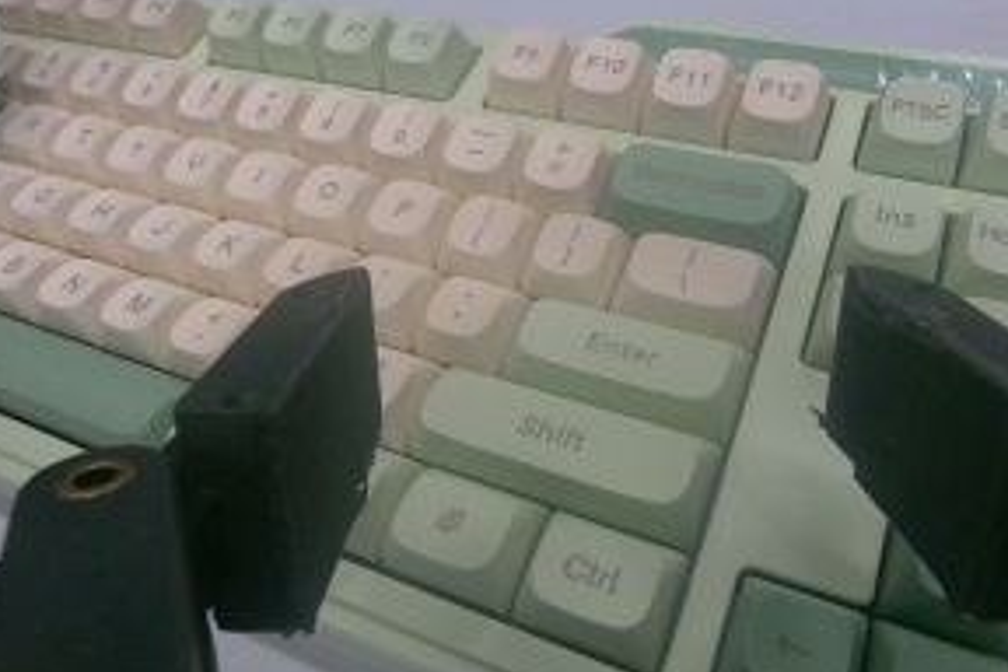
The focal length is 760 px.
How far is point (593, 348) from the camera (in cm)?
13.2
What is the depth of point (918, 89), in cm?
14.5
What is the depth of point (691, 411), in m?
0.124
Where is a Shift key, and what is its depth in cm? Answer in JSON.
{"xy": [558, 432], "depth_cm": 12.4}
